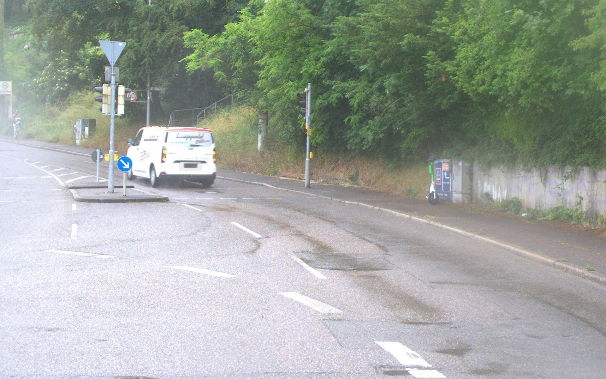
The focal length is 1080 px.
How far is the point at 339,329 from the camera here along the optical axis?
9.96m

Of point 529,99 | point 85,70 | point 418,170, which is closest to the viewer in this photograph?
point 529,99

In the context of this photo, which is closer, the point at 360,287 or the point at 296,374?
the point at 296,374

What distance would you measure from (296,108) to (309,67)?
259 centimetres

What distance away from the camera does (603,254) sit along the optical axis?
53.9ft

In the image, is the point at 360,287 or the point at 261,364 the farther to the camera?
the point at 360,287

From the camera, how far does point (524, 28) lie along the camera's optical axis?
21.2 metres

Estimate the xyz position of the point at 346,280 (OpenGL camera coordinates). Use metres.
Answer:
(0.58, -1.21, -13.86)

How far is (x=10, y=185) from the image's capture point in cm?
3390

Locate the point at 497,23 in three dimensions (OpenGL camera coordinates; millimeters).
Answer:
(4101, 3364, -22548)

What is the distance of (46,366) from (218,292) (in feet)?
13.6

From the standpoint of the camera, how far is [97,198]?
28.2 metres

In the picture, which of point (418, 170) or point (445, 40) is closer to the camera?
point (445, 40)

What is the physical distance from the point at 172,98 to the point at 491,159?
33.2 meters

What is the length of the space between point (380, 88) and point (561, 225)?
13649 millimetres

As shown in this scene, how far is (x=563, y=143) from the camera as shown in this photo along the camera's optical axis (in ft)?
73.1

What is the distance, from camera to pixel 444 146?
31.4m

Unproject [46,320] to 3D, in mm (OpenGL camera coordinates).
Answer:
(-2458, -1295, -10451)

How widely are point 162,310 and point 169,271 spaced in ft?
10.7

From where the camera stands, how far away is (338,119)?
35.6m

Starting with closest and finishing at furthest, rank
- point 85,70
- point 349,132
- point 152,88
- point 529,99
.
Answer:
point 529,99
point 349,132
point 152,88
point 85,70

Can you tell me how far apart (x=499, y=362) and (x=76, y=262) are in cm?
829

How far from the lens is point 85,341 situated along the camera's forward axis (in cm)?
914
